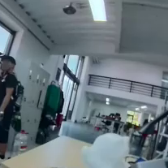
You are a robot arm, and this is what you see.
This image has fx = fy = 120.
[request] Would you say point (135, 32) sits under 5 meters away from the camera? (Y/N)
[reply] Y.
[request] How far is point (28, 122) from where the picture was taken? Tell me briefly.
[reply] Estimated at 2.22 meters.
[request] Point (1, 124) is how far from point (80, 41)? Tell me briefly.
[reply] Around 2.71 meters, point to point.
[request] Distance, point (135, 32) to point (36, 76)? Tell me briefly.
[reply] roughly 2.15 meters
